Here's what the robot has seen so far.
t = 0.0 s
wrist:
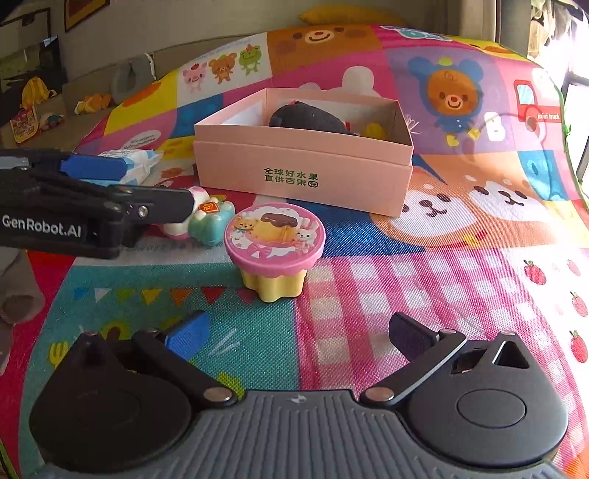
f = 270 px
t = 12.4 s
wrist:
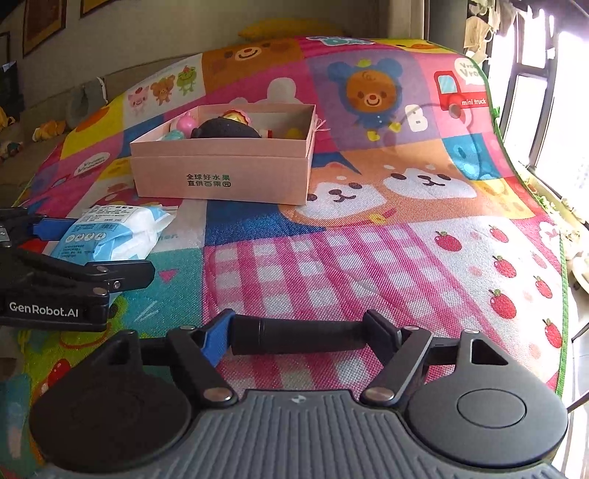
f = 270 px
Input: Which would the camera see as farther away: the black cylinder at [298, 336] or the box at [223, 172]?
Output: The box
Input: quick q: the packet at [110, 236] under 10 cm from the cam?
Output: No
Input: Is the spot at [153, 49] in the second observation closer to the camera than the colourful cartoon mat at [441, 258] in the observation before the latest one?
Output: No
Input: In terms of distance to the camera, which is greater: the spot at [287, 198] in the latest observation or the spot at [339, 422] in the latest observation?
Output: The spot at [287, 198] in the latest observation
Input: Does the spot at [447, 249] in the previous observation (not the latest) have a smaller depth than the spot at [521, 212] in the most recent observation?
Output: Yes
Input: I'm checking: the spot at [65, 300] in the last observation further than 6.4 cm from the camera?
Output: Yes
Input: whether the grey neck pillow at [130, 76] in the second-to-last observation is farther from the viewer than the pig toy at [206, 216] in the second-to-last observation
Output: Yes
